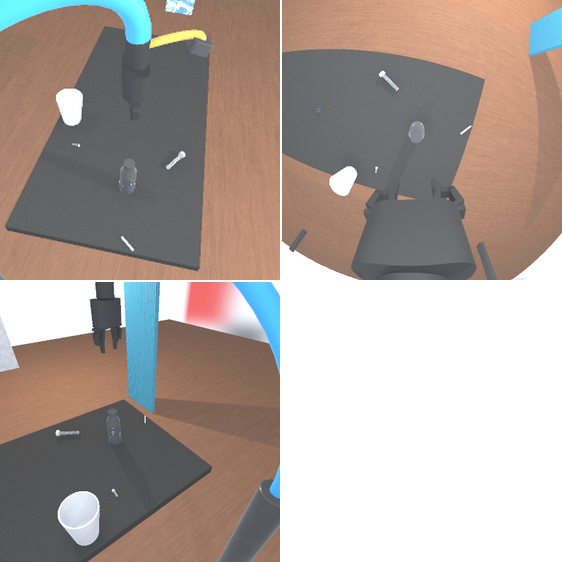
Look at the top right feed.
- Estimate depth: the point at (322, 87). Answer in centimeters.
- About 43.5 centimeters.
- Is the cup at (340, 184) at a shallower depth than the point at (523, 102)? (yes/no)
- Yes.
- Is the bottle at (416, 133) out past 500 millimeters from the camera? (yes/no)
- No.
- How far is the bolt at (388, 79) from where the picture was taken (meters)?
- About 0.423 meters.
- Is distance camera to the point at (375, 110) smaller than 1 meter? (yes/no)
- Yes.
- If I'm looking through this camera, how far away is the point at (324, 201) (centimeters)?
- About 155.7 centimeters.
